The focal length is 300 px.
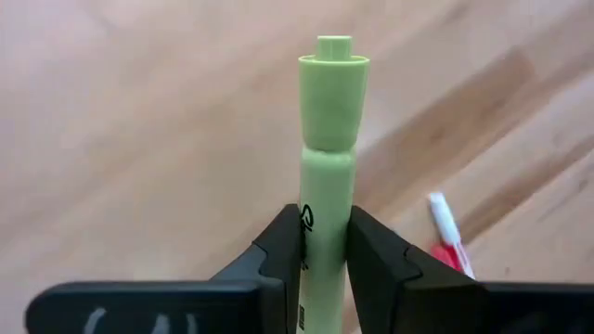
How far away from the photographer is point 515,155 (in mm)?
195

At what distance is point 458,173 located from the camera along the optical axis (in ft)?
0.62

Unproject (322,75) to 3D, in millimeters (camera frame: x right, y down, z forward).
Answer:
(6, -24, 77)

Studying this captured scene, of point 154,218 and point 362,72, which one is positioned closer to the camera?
point 362,72

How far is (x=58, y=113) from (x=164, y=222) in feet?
0.26

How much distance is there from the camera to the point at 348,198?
0.09 m

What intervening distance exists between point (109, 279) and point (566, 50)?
31.7 cm

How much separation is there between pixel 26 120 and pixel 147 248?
0.09m

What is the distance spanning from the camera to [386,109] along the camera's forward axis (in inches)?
7.14

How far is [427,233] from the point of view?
7.30 inches

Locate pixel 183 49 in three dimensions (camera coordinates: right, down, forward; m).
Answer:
(-0.063, -0.066, 0.163)

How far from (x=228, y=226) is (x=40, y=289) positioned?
0.10 meters

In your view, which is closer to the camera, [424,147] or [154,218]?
[154,218]

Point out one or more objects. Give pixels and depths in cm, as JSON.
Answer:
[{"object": "green marker", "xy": [330, 139], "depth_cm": 8.4}]

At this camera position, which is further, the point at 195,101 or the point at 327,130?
the point at 195,101

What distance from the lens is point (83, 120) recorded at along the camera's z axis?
0.511ft

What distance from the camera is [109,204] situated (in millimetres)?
157

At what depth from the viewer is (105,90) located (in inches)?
6.19
